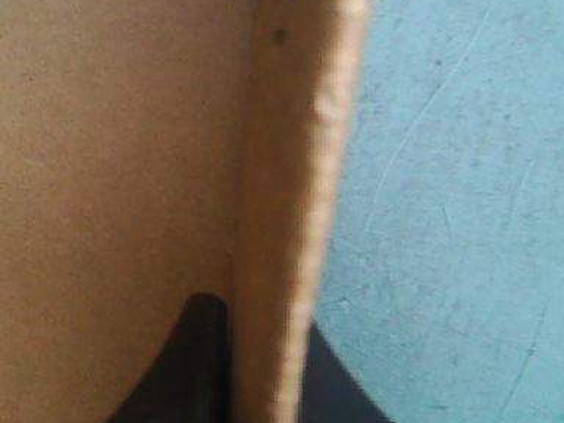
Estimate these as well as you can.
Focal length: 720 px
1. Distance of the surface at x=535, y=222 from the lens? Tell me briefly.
Looks like 26.9 centimetres.
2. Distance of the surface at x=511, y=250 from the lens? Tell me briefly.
Looks like 26.8 centimetres.
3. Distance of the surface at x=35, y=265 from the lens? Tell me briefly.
Looks like 17.9 centimetres.
